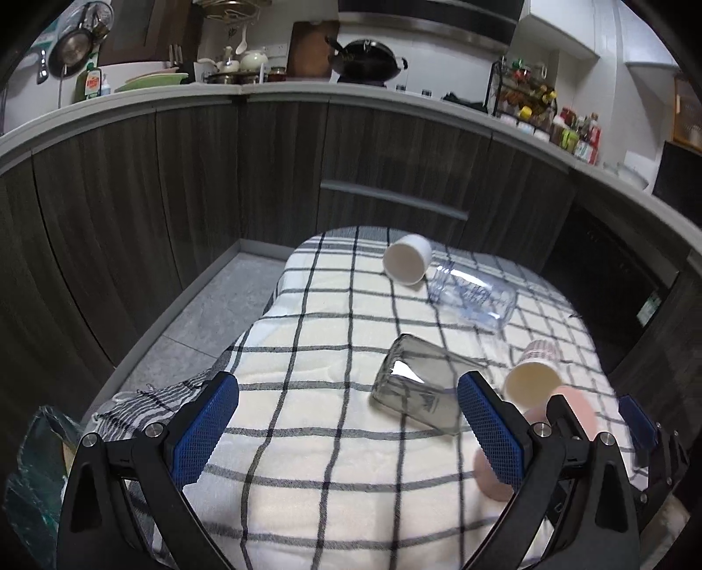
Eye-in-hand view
- What's the camera's distance to the point at (203, 452) in inches? Just the number.
= 2.8
- depth from camera for the point at (152, 343)
In inches, please. Just the number.
= 29.9
- Is the point at (129, 283) further away from the camera than the point at (414, 299)?
= yes
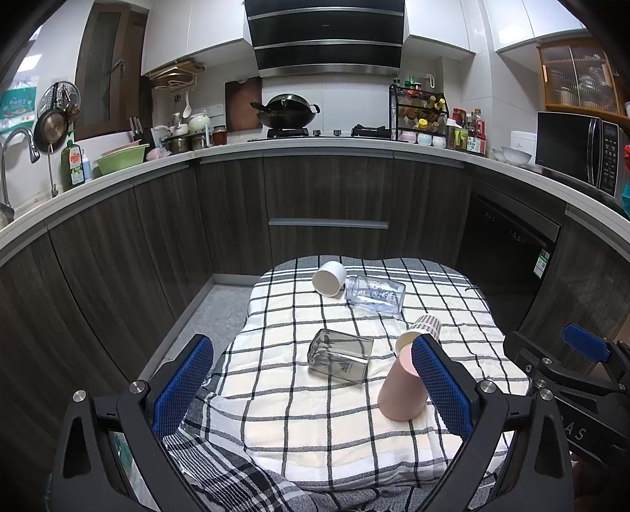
- What's the camera's distance to the point at (438, 296) in inches? Just the number.
= 21.3
- depth from camera for the point at (392, 333)
In inches, please. Just the number.
= 17.7
- Is the point at (380, 135) further away from the camera than the point at (126, 281)?
= yes
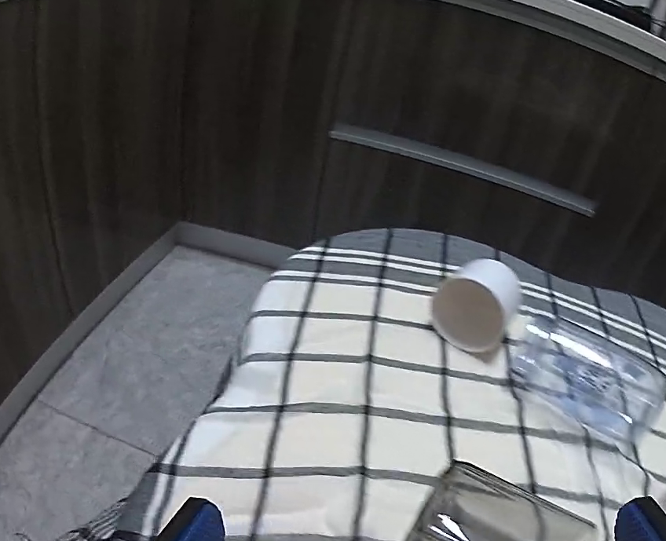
- What's the camera's distance to the point at (225, 66) in inches? Just the number.
= 40.5
- depth from camera for the point at (41, 370)
In inches, please. Just the number.
= 33.7
- Is the point at (476, 328) further away from the camera than the point at (64, 336)?
= no
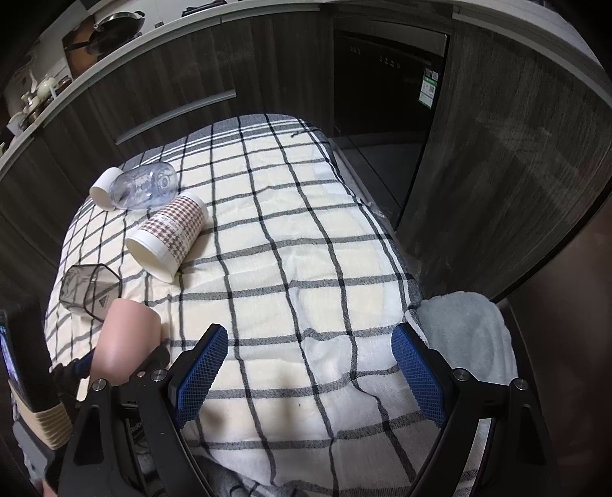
- What's the camera's distance to the point at (312, 388) in inches? Just the number.
= 7.1
- depth from camera for the point at (360, 409)
In inches, please. Just the number.
= 5.7
- Is the point at (168, 309) further away from the camera than the point at (252, 128)?
= no
